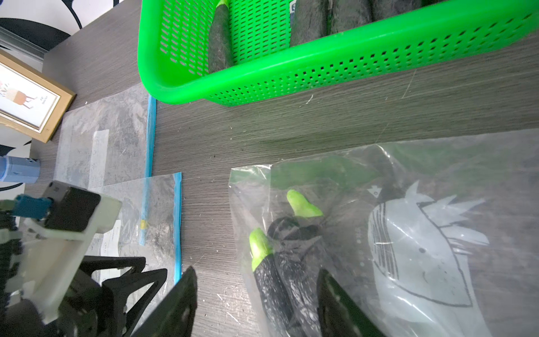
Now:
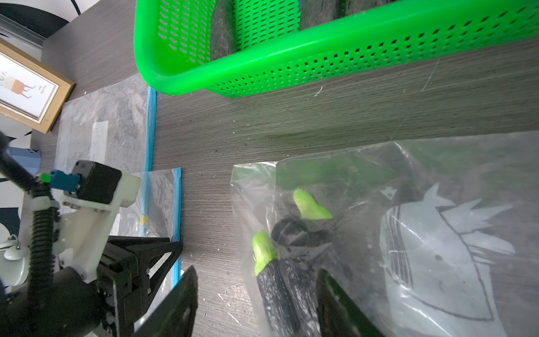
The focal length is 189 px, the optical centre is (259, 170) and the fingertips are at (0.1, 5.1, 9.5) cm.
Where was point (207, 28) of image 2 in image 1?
[205, 42]
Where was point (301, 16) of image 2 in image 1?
[292, 32]
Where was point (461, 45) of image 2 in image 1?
[433, 58]
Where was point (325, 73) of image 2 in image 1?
[314, 83]
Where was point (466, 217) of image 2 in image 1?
[444, 212]
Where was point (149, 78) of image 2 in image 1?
[152, 89]
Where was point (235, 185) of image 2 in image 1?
[233, 186]
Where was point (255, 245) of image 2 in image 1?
[252, 242]
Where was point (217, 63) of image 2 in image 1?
[215, 75]
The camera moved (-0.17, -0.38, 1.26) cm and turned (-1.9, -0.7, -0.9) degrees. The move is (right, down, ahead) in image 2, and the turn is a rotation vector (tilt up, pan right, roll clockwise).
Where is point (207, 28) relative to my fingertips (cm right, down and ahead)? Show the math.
Same point in image 1: (205, 42)
Lens distortion: small
Without the rotation = (205, 42) rotated by (1.9, 0.7, 0.9) degrees = (208, 32)
Shift in y = 32 - 28 = 4 px, too small to triangulate
Estimated depth ≈ 23.9 cm
Right of the camera ≈ -6.6 cm
Down from the camera ≈ -16.7 cm
Offset = (right, down, depth) - fingertips = (-6.6, -16.7, 23.9) - (0.1, 5.1, 9.5) = (-6.7, -21.8, 14.4) cm
Would closing now pinch that exact spot? no
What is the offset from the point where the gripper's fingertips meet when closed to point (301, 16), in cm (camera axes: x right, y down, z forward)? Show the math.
Same point in image 1: (292, 32)
Lens distortion: small
Without the rotation = (292, 32) rotated by (1.9, 0.7, 0.9) degrees = (298, 22)
Shift in y = 22 - 16 = 6 px, too small to triangulate
Estimated depth ≈ 18.1 cm
Right of the camera ≈ 4.1 cm
Down from the camera ≈ -13.7 cm
Offset = (right, down, depth) - fingertips = (4.1, -13.7, 18.1) - (0.1, 5.1, 9.5) = (4.0, -18.8, 8.6) cm
Would closing now pinch that exact spot? no
